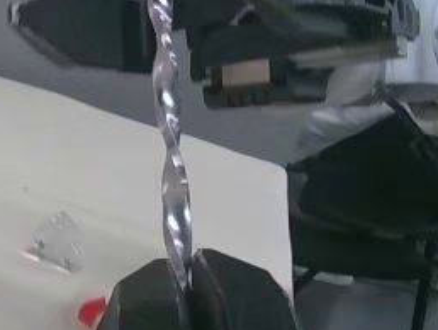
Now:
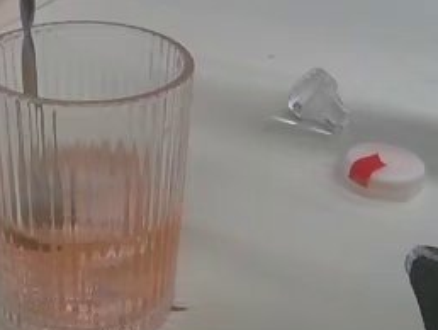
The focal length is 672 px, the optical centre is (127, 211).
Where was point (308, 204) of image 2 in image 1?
out of view
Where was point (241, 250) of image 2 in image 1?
out of view
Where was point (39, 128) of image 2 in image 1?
out of view
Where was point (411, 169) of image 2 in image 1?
hidden
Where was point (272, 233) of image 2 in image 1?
out of view
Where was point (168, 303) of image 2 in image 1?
out of view
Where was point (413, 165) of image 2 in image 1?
hidden
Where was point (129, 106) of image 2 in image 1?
out of view
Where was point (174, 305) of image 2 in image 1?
out of view
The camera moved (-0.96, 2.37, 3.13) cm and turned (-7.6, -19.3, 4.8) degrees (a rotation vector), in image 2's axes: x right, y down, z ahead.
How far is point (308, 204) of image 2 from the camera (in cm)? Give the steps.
Match in image 1: out of view, so can't triangulate
Estimated depth ~ 31.5 cm
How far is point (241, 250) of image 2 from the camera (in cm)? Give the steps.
Match in image 1: out of view, so can't triangulate
Estimated depth ~ 28.5 cm
